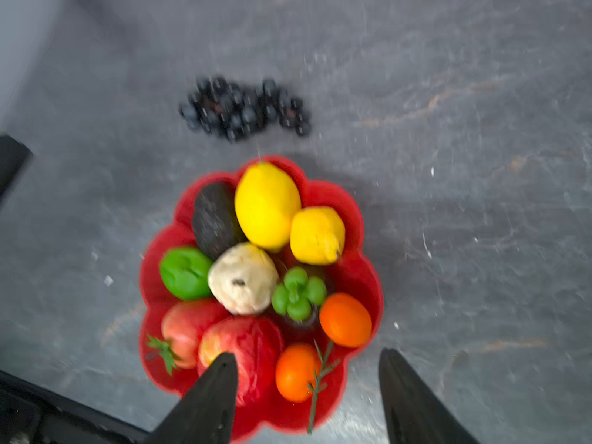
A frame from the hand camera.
Query: Please determine how far apart the spot at pixel (151, 255) and the spot at pixel (359, 174) are. In centimeters, please. Leave out the unit.
Result: 26
Query: Distance to the spot at pixel (118, 315) exceeds distance to the spot at pixel (429, 267) by how much, in centimeters? Leave out the unit.
Result: 8
Query: what is distance of the spot at pixel (475, 427) to the camera
In centimeters, please. Leave out the unit.
Result: 21
